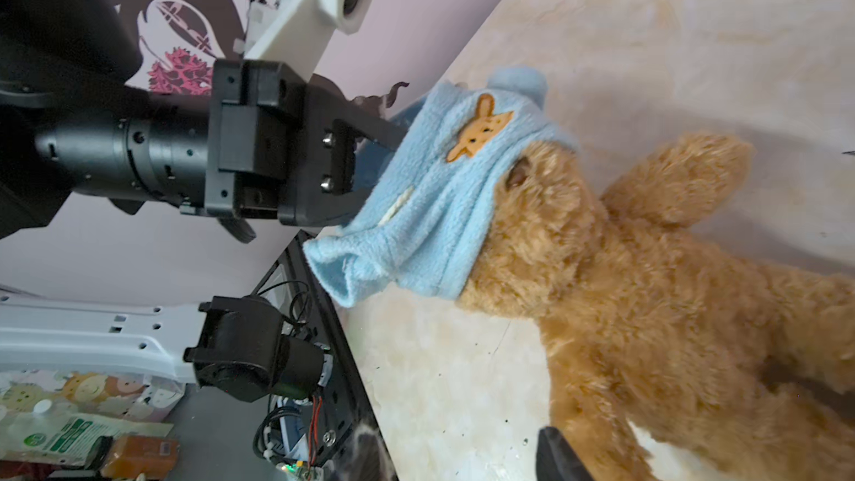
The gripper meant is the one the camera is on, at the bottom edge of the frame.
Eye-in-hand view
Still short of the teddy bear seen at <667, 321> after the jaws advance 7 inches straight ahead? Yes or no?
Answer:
No.
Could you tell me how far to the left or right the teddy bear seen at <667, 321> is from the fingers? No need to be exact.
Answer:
10 centimeters to the right.
